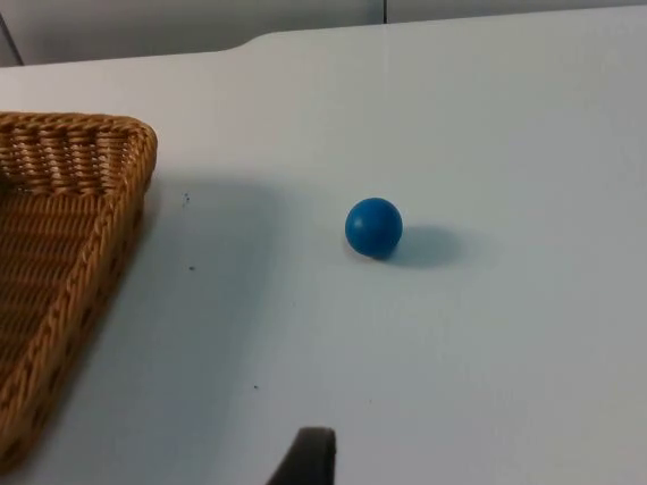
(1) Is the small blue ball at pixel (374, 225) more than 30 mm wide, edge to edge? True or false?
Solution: True.
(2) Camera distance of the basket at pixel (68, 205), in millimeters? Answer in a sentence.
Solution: The depth of the basket at pixel (68, 205) is 560 mm.
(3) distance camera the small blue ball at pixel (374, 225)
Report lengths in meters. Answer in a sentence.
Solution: The camera sees the small blue ball at pixel (374, 225) at a depth of 0.502 m.
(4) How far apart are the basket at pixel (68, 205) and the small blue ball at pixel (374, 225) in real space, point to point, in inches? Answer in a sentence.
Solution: The vector from the basket at pixel (68, 205) to the small blue ball at pixel (374, 225) has a length of 9.9 in.
